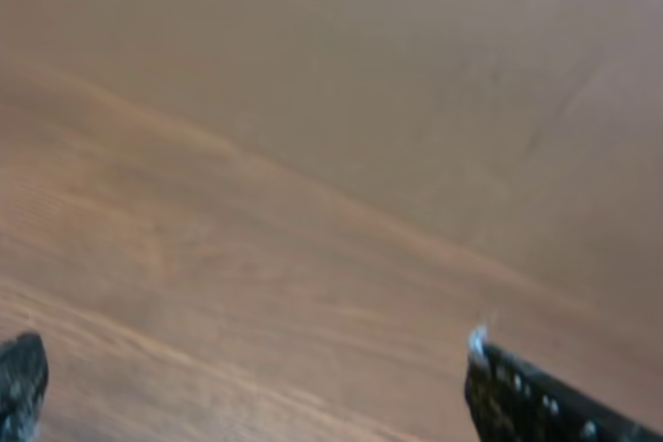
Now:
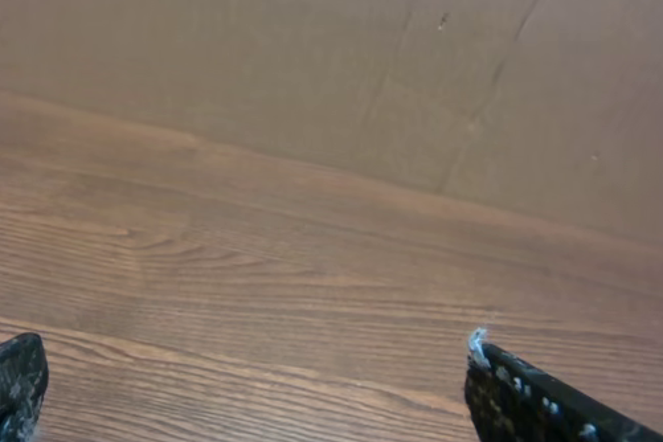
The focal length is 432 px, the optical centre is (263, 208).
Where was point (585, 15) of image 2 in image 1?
[631, 95]
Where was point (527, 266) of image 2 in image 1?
[534, 331]
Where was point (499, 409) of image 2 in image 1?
on the gripper
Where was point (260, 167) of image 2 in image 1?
[287, 185]
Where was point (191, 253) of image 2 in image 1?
[212, 259]
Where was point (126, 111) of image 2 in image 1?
[166, 108]
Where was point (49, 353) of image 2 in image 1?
[67, 335]
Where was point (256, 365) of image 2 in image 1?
[263, 383]
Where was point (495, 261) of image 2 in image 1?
[504, 320]
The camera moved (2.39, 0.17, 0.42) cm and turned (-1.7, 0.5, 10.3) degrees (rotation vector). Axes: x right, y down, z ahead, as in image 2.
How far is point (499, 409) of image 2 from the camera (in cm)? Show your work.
Match in image 1: it moves with the camera, so can't triangulate
Depth ≈ 8.3 cm
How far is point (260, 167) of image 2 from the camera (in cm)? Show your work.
Match in image 1: (287, 185)
Lens distortion: small
Corrected for the turn = (287, 185) rotated by (1.7, -0.5, -10.3) degrees = (278, 169)
Parallax in x = 278 − 260 = 18 px
Pixels from centre = 278 − 263 = 15 px
Depth = (focal length × move right − pixels from centre × move ahead) / parallax = (432 × 2.39 − 15 × 0.42) / 18 = (1032.48 − 6.3) / 18 = 1026.18 / 18 = 57.0 cm
